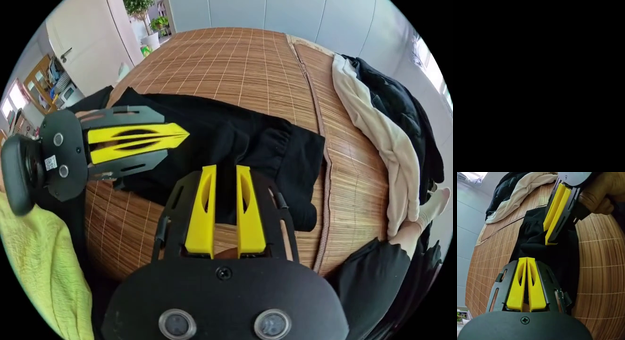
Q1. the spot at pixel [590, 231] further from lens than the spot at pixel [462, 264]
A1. no

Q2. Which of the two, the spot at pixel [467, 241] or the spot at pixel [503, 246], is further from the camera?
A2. the spot at pixel [467, 241]

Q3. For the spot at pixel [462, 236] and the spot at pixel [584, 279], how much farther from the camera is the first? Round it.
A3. about 97 centimetres

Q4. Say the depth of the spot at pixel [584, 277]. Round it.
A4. about 20 centimetres

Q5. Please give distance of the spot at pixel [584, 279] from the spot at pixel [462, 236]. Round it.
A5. about 222 centimetres

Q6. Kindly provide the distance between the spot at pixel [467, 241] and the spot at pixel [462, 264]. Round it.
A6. about 57 centimetres

